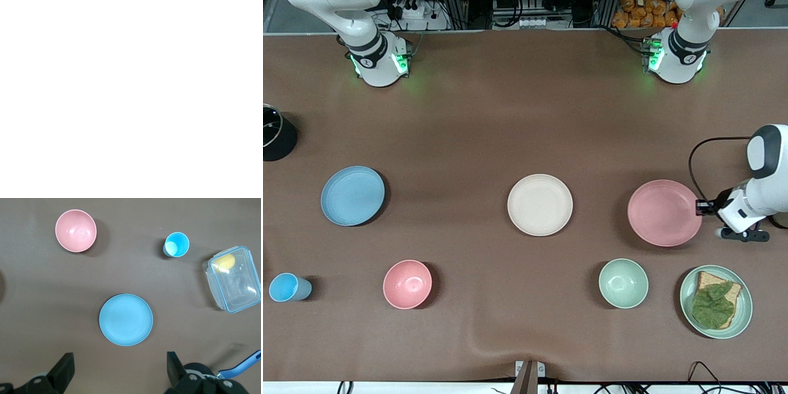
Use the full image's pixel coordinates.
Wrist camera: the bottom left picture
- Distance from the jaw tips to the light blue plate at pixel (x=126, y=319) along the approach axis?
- 43.7 centimeters
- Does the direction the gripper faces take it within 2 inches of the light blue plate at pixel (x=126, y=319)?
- No
